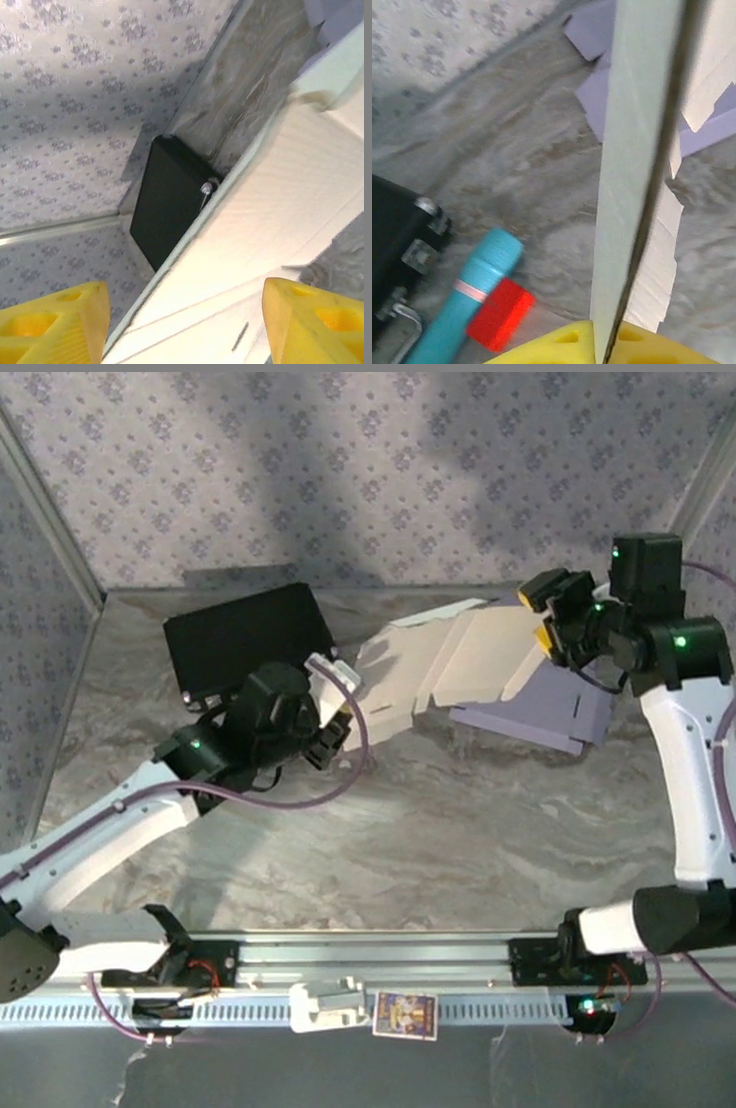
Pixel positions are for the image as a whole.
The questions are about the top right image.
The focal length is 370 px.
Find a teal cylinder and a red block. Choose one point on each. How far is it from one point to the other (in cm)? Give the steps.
Teal cylinder: at (445, 347), depth ≈ 32.7 cm
Red block: at (499, 314), depth ≈ 33.3 cm
Gap in the image plane ≈ 5.5 cm
Depth gap = 33.3 - 32.7 = 0.6 cm
Distance = √(gap in the image plane² + depth gap²) = √(5.5² + 0.6²) = 5.5 cm
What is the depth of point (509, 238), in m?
0.361
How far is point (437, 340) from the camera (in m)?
0.326
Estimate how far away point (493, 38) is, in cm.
57.8
